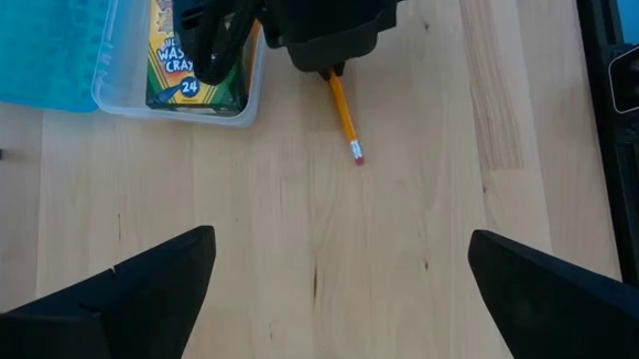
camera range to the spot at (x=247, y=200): 28.9 centimetres
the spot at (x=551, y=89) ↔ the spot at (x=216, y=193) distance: 28.3 centimetres
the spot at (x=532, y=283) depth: 8.0 centimetres
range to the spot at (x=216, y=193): 29.2 centimetres
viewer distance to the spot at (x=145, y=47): 31.1 centimetres
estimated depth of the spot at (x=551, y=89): 28.9 centimetres
